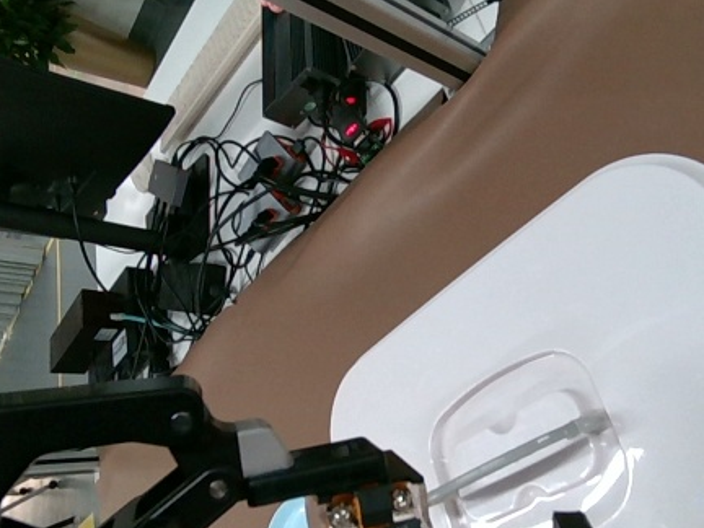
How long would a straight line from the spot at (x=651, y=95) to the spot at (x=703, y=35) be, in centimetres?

The spot at (x=651, y=95) and the spot at (x=703, y=35) are 5.3 centimetres apart.

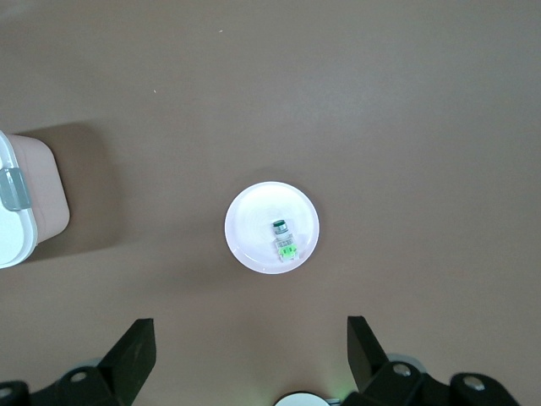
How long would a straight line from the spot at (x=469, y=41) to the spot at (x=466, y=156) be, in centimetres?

The spot at (x=469, y=41) and the spot at (x=466, y=156) are 20.6 centimetres apart.

